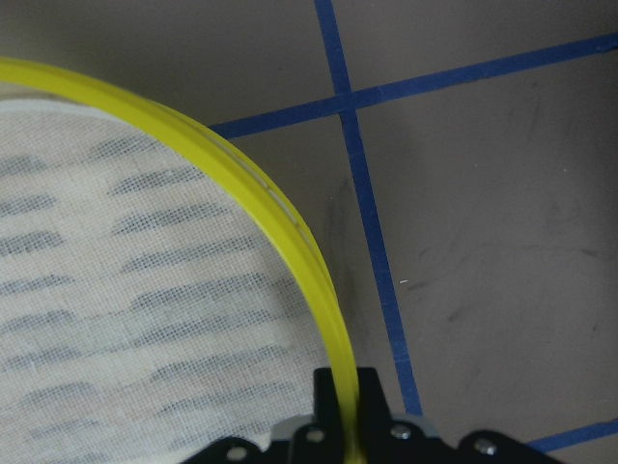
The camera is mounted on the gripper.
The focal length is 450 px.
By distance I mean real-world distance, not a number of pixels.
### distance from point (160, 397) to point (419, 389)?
16.0cm

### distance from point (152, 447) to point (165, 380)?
3.0cm

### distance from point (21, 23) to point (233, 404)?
24.6cm

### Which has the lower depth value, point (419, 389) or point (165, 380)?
Point (165, 380)

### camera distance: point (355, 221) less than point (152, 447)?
No

